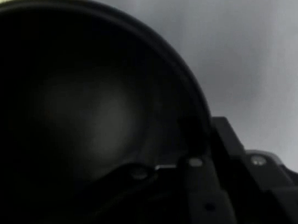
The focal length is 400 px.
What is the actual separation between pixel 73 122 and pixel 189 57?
8.4 cm

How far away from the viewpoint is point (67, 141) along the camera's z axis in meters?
0.21

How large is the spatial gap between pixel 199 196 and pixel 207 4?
160mm

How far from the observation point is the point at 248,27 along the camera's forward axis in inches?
9.27

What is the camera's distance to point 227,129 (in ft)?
0.50

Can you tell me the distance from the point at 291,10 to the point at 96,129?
0.419 feet

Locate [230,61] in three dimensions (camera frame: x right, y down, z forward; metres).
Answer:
(0.049, -0.030, 0.243)

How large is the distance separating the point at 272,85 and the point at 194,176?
147 mm

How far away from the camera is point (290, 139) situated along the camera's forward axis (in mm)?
254

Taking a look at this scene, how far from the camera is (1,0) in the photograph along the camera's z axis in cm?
25.7

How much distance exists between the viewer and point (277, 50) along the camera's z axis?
23.7 centimetres

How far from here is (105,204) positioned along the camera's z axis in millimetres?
107

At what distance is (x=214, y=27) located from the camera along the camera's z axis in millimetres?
239

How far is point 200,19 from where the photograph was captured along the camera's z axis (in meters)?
0.24

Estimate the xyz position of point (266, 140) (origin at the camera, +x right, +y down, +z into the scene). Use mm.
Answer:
(74, 18, 256)

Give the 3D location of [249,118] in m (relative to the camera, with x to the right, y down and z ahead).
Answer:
(0.062, 0.004, 0.253)
